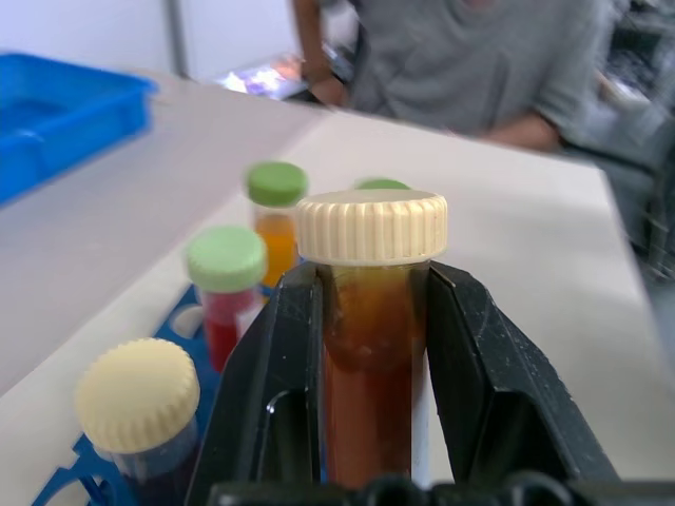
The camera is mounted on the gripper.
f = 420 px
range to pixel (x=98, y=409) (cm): 13.1
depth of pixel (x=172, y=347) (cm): 14.3
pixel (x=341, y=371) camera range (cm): 9.2
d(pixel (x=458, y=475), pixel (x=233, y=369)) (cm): 4.3
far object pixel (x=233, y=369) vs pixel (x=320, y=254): pixel (x=320, y=254)
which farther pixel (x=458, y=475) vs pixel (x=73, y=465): pixel (x=73, y=465)
